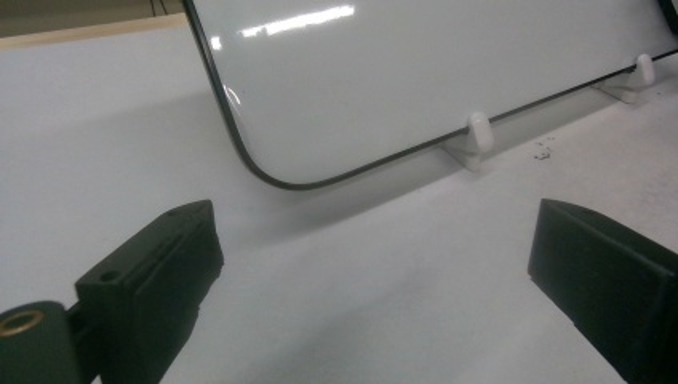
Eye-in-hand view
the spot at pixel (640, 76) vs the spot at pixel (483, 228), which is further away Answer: The spot at pixel (640, 76)
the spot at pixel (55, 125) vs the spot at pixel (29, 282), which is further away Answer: The spot at pixel (55, 125)
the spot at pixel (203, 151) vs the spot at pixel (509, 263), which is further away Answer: The spot at pixel (203, 151)
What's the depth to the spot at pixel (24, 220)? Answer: 184 mm
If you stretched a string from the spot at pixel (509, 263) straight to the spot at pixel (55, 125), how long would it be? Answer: 298 mm
